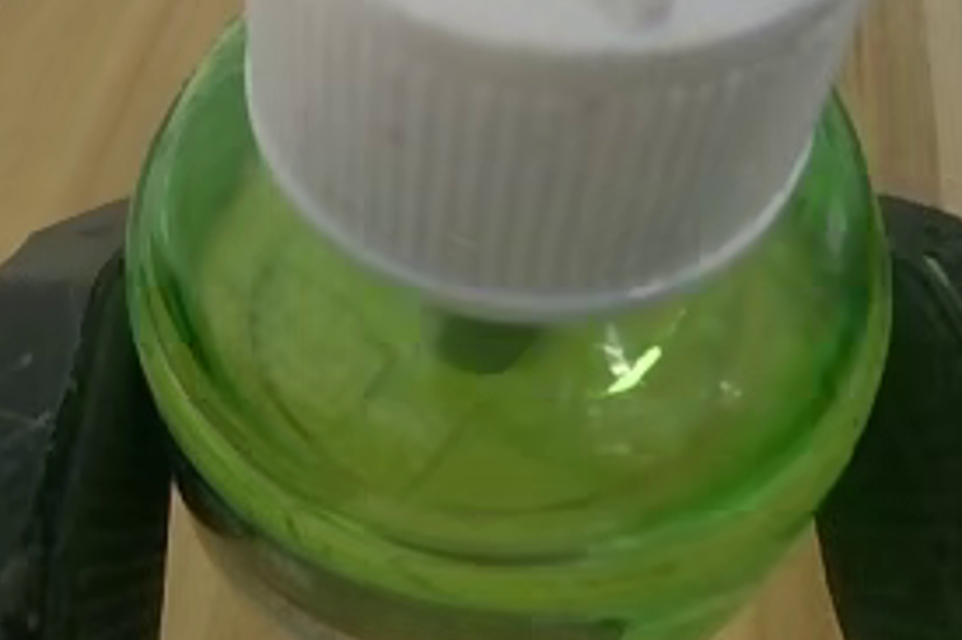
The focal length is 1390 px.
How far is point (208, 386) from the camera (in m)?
0.068
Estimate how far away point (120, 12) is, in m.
0.325
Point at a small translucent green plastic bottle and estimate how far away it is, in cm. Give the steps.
Pixel: (491, 519)
Opposite edges: (136, 345), (855, 434)
Size in the image = sqrt((855 - 136)**2 + (434 - 345)**2) = 724 px
True size ~ 3.6 cm
Depth = focal length * true size / size in the image = 1390 * 3.6 / 724 = 6.9 cm
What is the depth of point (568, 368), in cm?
6.2
